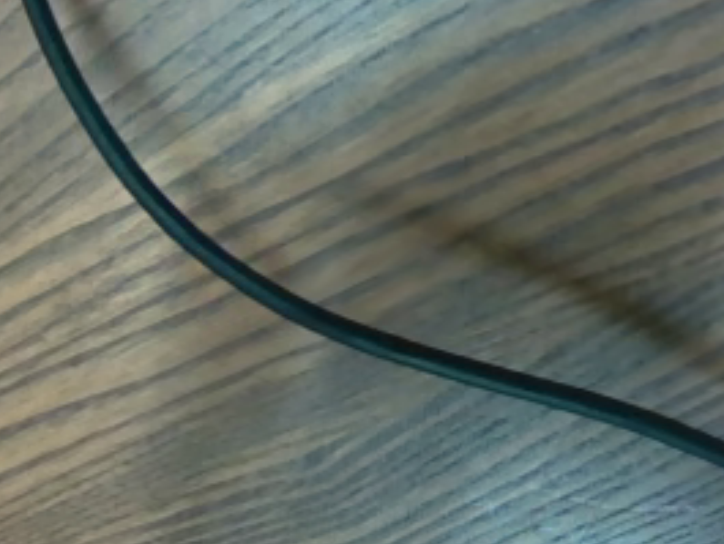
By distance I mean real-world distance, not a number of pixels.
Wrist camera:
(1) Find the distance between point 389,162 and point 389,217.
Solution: 1.1 centimeters
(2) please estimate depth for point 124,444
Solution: 19.9 centimeters
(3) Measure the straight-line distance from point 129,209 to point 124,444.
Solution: 5.5 centimeters
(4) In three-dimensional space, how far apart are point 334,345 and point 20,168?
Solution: 7.8 centimeters
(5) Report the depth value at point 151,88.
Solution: 17.9 centimeters
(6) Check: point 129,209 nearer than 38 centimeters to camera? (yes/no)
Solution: yes
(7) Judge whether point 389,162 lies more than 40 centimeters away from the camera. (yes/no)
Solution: no
